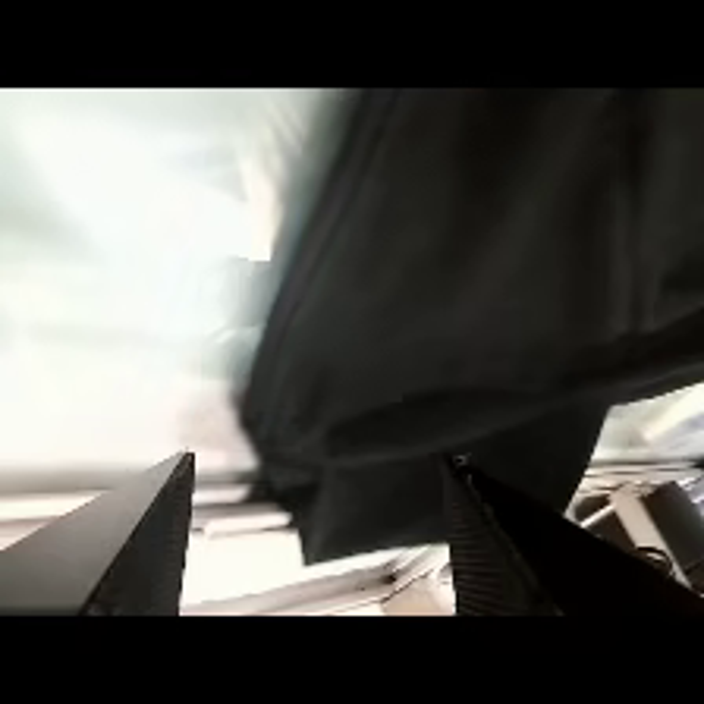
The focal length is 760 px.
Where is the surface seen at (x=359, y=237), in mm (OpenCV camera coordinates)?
(8, -32, 188)

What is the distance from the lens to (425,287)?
0.216 metres

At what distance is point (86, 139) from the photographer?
0.136m

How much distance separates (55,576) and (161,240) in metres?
0.101

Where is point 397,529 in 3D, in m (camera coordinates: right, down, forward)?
(0.028, 0.067, 0.307)

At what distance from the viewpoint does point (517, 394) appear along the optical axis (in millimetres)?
297

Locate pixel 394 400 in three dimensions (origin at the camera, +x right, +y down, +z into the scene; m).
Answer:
(0.023, 0.013, 0.264)

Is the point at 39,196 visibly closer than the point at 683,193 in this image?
Yes

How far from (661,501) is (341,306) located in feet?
1.679

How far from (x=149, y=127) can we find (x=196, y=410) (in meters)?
0.101

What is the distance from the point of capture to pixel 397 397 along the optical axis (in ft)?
0.866

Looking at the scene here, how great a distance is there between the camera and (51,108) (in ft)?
0.423

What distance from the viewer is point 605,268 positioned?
0.884ft

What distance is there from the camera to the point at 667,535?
1.957ft

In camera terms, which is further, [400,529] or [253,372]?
[400,529]

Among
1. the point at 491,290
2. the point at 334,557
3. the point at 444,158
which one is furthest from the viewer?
the point at 334,557

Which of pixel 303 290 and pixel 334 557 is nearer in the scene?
pixel 303 290

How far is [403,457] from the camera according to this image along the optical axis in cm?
27.2

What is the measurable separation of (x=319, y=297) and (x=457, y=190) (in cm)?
4.5

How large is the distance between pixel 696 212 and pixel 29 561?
0.848 ft

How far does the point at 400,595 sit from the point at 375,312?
12.59 inches

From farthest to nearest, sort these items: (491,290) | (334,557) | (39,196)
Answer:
(334,557) > (491,290) > (39,196)

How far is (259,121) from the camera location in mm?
150
